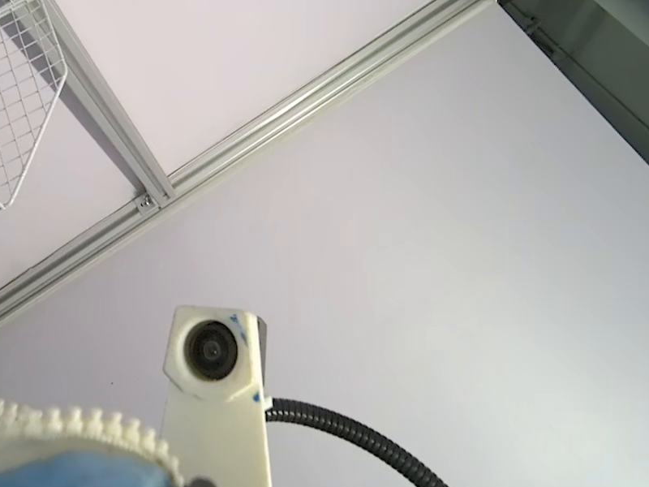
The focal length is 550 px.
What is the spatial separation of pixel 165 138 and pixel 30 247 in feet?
0.798

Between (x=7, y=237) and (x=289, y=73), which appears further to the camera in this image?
(x=289, y=73)

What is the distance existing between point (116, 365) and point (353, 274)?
0.345 metres

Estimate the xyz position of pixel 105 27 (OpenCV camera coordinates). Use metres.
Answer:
(-0.199, -0.188, 0.465)

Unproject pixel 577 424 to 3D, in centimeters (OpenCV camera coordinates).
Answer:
(26.8, 18.9, 75.9)

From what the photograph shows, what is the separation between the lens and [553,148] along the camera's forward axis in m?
0.831

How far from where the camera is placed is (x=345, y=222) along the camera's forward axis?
2.615 ft

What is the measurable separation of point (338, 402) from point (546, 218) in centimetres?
34.1

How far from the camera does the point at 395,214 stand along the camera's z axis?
0.802 metres

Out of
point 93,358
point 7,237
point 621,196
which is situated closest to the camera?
point 7,237

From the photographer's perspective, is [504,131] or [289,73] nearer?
[289,73]

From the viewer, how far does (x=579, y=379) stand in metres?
0.770

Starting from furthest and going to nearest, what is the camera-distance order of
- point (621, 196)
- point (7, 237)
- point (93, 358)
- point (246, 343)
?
point (621, 196), point (93, 358), point (7, 237), point (246, 343)

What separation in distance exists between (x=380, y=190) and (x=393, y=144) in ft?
0.215

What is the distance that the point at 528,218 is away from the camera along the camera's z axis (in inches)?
31.90

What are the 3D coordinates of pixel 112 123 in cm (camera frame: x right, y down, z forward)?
(-22.5, -12.1, 54.9)

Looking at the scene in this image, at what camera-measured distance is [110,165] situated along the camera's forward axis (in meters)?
0.662

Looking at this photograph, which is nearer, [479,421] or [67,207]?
[67,207]

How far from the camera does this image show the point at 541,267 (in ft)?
2.614

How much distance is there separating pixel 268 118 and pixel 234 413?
0.633 meters

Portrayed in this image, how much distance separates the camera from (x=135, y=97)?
0.576m

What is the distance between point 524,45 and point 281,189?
0.377 m

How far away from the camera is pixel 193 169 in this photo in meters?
0.770
